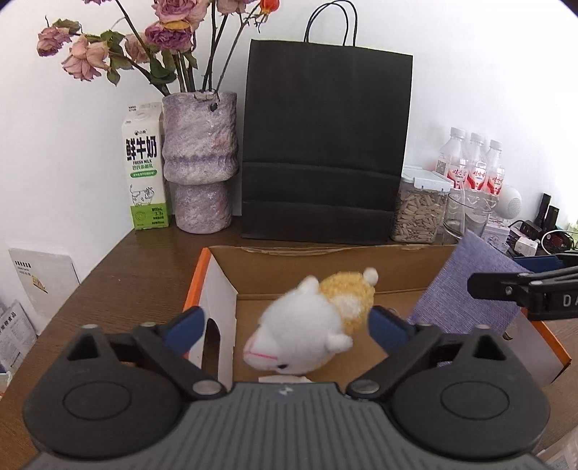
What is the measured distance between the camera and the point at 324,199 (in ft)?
1.397

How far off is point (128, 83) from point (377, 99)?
0.491 m

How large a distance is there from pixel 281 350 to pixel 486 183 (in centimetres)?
56.4

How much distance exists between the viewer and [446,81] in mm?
413

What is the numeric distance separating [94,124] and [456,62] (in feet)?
2.649

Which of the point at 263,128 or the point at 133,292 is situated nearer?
the point at 133,292

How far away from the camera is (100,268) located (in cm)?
34.5

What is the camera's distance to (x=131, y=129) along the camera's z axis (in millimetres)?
379

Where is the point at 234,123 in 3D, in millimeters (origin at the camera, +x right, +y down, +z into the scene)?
(-85, -195, 406)

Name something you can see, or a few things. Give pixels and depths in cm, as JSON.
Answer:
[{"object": "cardboard box", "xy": [325, 253], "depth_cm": 29.3}, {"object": "plush toy", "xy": [307, 325], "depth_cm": 17.7}]

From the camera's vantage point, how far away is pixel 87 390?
0.150 ft

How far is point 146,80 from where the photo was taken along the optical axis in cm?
42.4

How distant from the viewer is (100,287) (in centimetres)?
30.6

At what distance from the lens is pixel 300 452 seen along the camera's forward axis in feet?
0.128

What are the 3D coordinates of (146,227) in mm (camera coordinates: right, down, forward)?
(-268, -28, 464)

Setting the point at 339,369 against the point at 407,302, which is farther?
the point at 407,302

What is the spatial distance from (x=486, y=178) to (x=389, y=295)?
39.3 cm

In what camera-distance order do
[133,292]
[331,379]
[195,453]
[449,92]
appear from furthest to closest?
[449,92] > [133,292] > [331,379] > [195,453]
